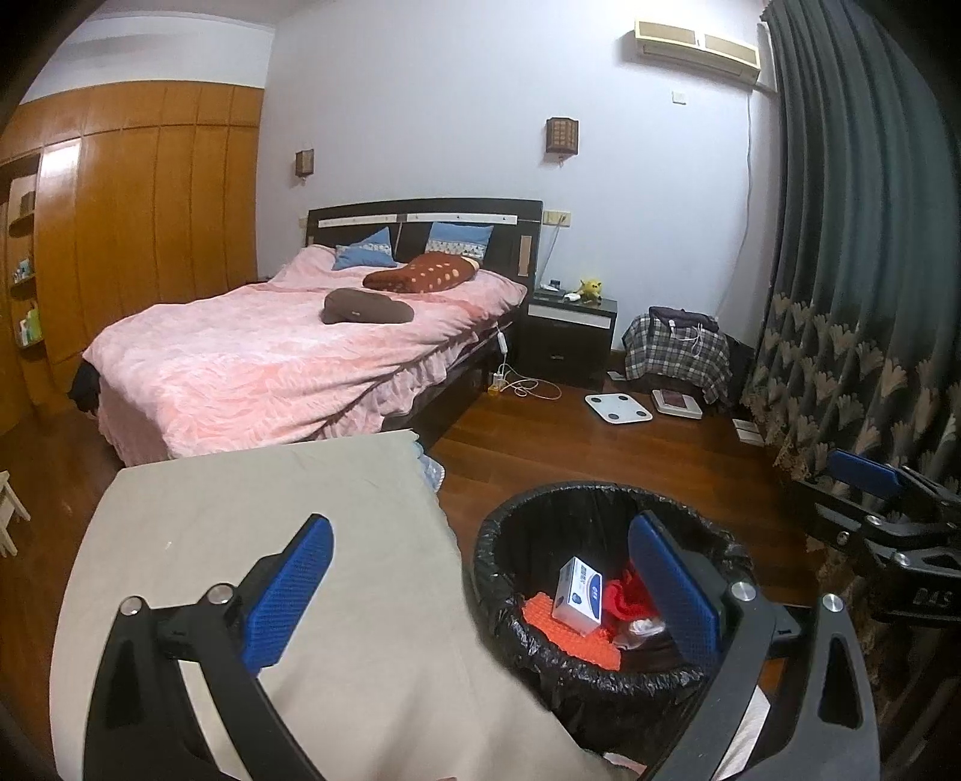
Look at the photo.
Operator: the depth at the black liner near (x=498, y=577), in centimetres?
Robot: The camera is 33.1 cm from the black liner near (x=498, y=577).
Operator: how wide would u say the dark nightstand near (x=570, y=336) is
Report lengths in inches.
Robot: Looks like 20.9 in.
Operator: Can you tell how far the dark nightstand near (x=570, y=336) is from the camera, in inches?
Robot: Close to 75.1 in.
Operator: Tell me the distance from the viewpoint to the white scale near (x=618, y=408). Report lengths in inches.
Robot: 70.7 in.
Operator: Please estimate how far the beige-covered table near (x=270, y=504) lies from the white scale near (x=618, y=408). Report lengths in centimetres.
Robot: Roughly 169.3 cm.
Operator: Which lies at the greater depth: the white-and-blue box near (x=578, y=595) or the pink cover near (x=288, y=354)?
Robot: Probably the pink cover.
